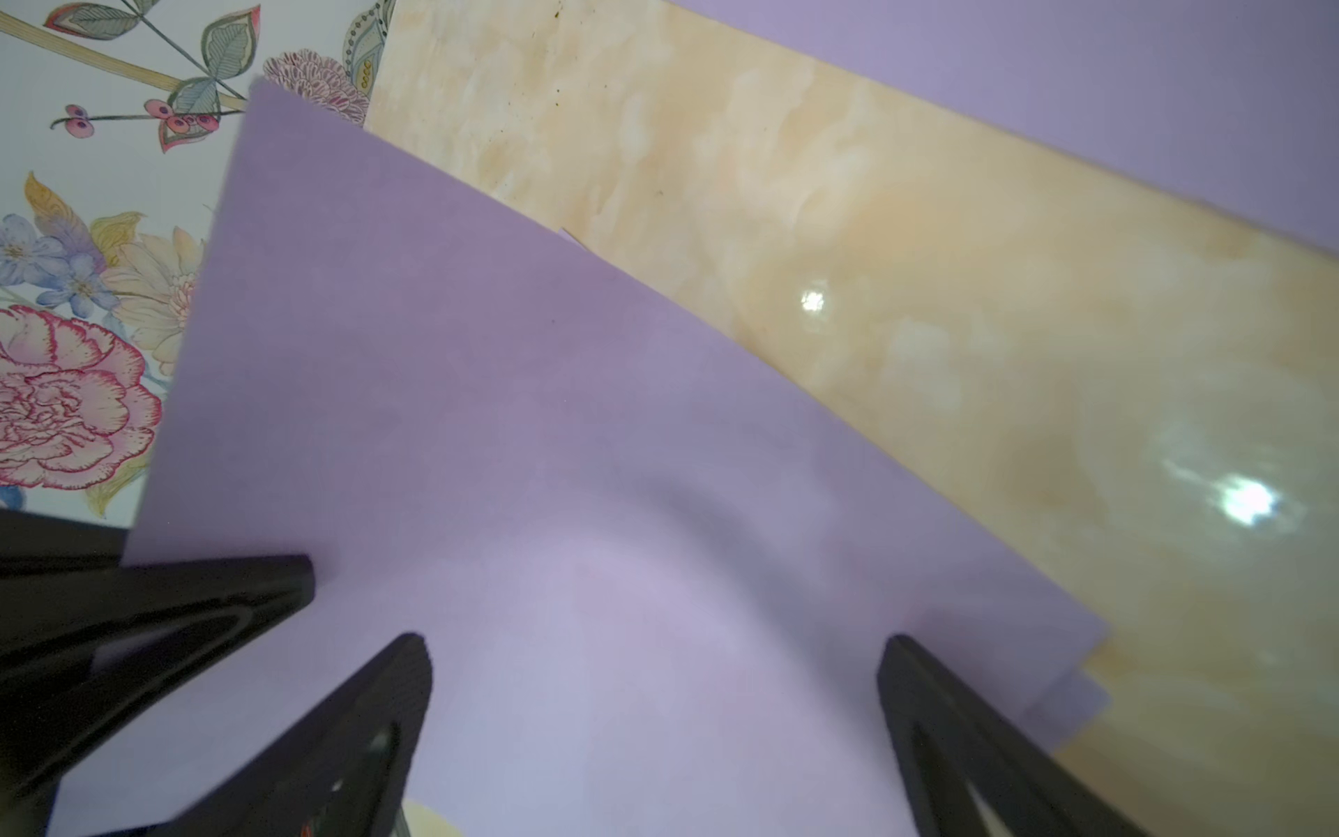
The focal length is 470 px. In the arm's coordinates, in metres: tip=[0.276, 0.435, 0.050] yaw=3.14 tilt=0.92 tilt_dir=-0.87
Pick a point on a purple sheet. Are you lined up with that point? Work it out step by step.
Purple sheet: at (411, 413)
Going straight down, the gripper lands at: (749, 633)
Error right in the picture ≈ -0.047 m
Error up in the picture ≈ 0.050 m
Picture right, in the arm's axes = (cos(yaw), sin(yaw)) = (cos(3.14), sin(3.14)) = (-1.000, 0.002)
Picture up, in the arm's axes = (-sin(yaw), cos(yaw)) = (-0.002, -1.000)
Move = error right × picture right + error up × picture up = -0.047 × (-1.000, 0.002) + 0.050 × (-0.002, -1.000) = (0.047, -0.050) m
New position = tip + move = (0.276, 0.435) + (0.047, -0.050) = (0.323, 0.385) m
Distance to move = √(0.047² + (-0.050)²) = 0.069 m
Lined up (within 0.02 m)? 0.069 ≥ 0.02, so no
